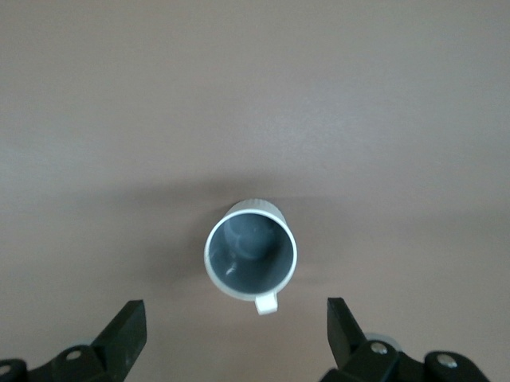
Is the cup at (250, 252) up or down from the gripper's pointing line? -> Move down.
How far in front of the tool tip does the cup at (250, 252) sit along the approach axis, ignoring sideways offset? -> Looks like 7.7 in.
